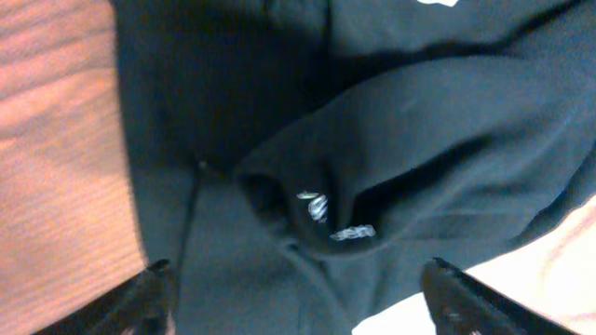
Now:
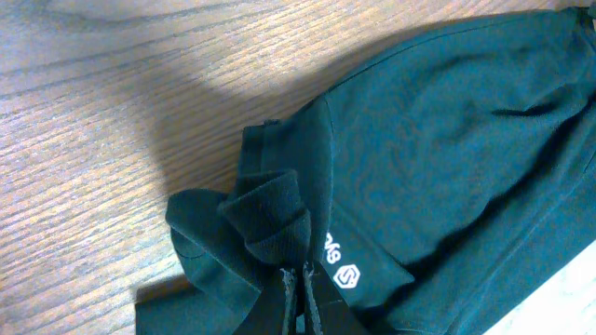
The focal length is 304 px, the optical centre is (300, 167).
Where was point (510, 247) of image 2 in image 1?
out of view
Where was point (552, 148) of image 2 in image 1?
out of view
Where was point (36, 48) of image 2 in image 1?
out of view
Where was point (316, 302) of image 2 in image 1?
on the gripper
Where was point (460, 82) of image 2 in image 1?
out of view
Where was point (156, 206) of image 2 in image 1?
out of view
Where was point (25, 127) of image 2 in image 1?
out of view
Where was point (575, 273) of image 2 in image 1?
out of view
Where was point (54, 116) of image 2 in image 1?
out of view
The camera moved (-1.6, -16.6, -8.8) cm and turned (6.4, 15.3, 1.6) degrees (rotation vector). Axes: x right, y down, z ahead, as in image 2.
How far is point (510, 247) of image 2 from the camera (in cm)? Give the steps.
In image 1: out of view, so can't triangulate
Depth by eye ≈ 29.2 cm
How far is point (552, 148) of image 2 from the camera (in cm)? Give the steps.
In image 1: out of view, so can't triangulate
Depth by eye ≈ 32.7 cm
